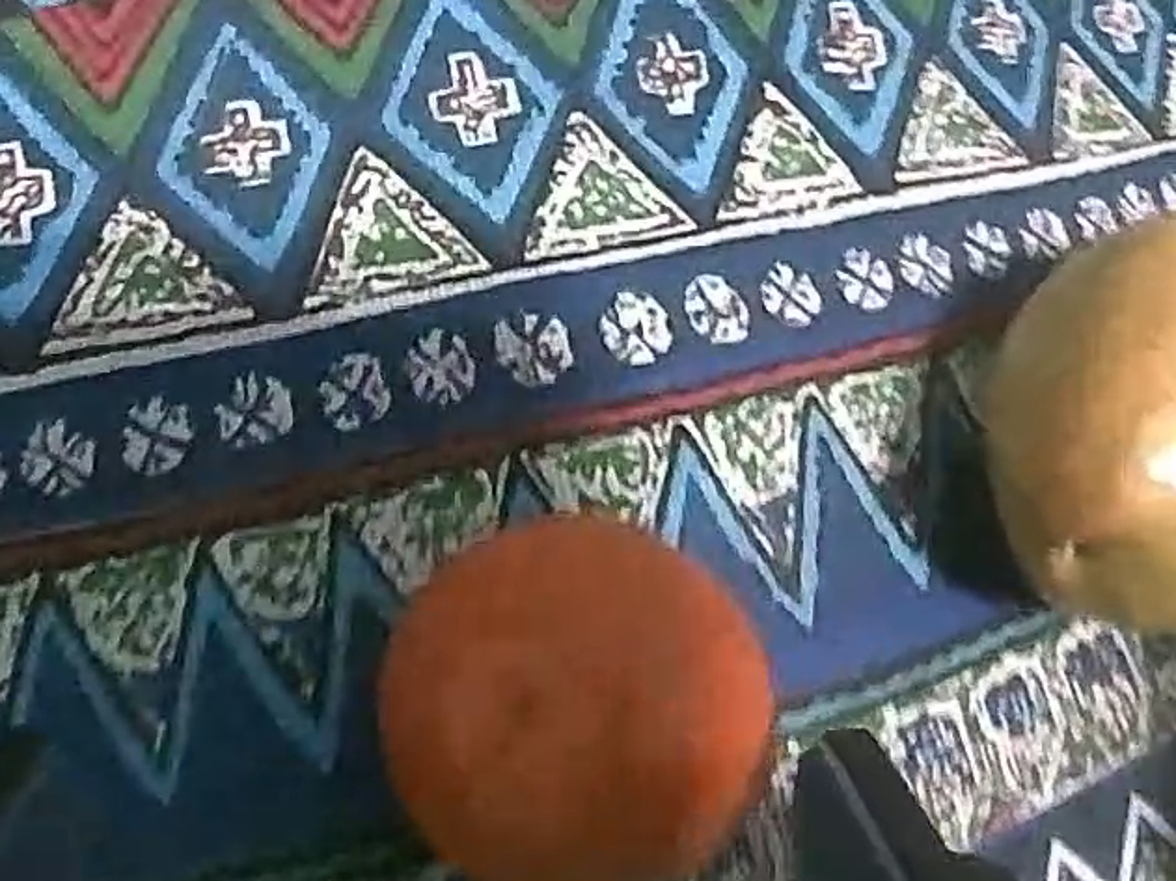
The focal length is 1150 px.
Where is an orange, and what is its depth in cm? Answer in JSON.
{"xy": [578, 690], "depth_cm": 11.9}
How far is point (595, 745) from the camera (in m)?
0.118
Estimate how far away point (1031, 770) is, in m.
0.160
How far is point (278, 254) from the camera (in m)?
0.167
